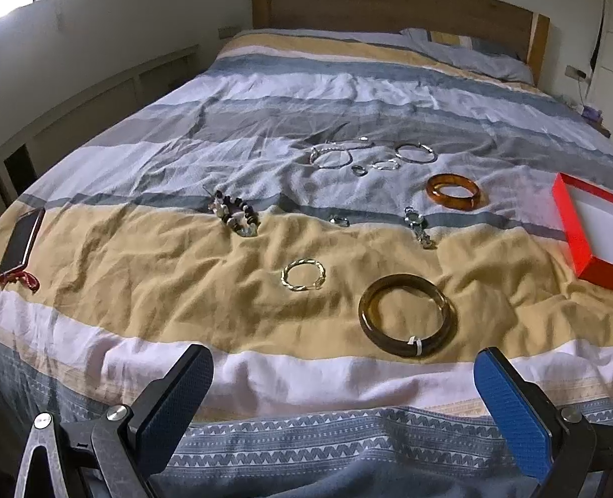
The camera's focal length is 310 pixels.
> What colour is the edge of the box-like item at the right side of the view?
Its edge is bright red.
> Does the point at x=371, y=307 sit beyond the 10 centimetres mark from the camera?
Yep.
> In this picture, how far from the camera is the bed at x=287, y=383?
20.5 centimetres.
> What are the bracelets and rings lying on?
They are lying on a bed with a striped cover.
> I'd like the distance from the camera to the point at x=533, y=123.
64.8 centimetres.
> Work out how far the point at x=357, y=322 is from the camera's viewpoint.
23.4 centimetres.
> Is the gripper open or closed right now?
The gripper is open, with its two fingers spread wide apart.
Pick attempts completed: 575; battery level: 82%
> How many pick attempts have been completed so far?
575 pick attempts
